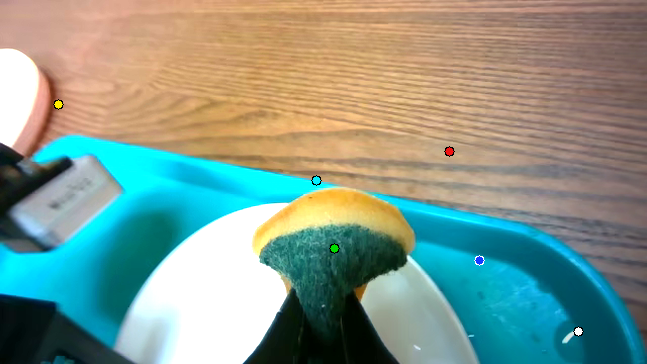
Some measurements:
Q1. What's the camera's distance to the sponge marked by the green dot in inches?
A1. About 3.1 inches.

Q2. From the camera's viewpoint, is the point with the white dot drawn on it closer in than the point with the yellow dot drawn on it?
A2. Yes.

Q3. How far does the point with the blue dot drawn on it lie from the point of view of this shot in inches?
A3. About 6.0 inches.

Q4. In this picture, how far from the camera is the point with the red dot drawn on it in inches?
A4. About 7.0 inches.

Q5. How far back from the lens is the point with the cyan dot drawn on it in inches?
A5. About 7.9 inches.

